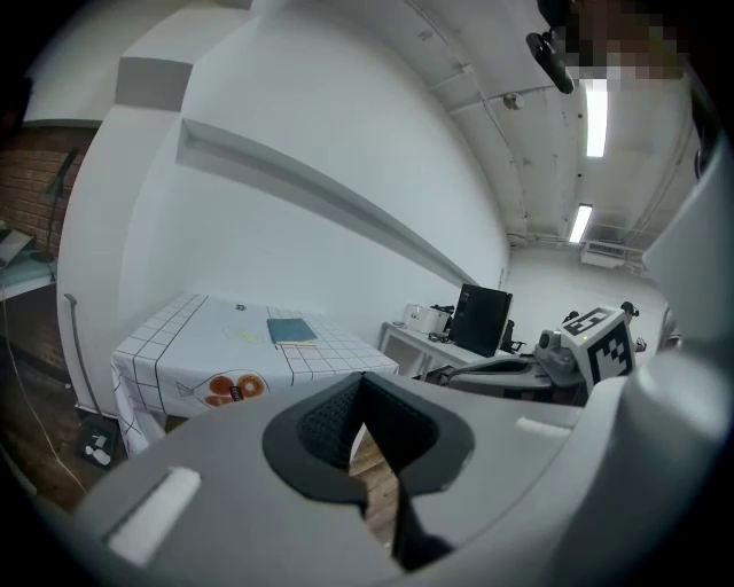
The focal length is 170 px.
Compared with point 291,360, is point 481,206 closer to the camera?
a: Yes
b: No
b: No

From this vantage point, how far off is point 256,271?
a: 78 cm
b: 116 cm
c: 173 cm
a: 78 cm

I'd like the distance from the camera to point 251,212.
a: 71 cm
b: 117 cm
a: 71 cm

